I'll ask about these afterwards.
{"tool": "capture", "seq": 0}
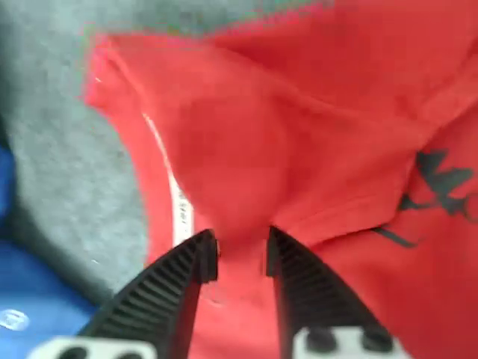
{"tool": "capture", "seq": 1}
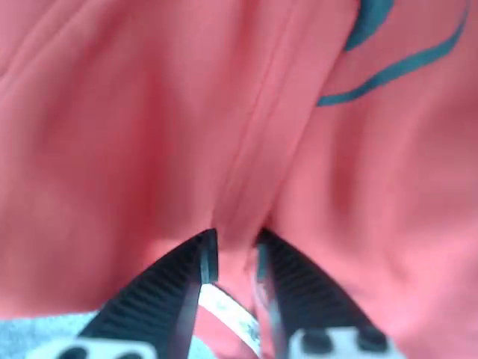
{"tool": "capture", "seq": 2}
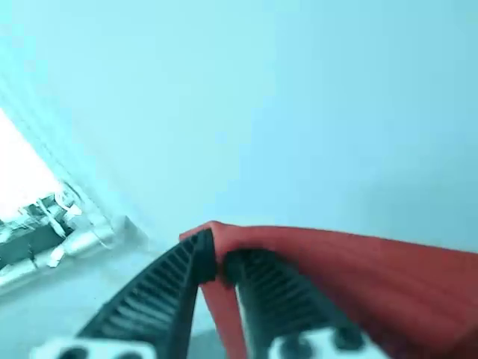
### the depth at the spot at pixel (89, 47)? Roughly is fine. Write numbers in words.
Forty-two centimetres.

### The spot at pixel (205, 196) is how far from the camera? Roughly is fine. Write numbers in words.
Fifty-two centimetres.

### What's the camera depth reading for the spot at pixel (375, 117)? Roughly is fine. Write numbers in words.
Forty-three centimetres.

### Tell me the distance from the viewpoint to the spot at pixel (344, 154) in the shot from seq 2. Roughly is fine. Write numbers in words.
Forty-six centimetres.

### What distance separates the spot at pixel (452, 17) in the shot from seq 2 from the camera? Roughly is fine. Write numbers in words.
Thirty-six centimetres.

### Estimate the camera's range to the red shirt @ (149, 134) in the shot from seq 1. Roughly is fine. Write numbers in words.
Twelve centimetres.

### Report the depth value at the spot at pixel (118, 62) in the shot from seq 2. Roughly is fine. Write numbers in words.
Forty-three centimetres.

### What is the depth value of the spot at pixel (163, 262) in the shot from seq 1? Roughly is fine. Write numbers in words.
Eleven centimetres.

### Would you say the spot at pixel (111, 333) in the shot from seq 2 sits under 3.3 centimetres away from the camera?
No.

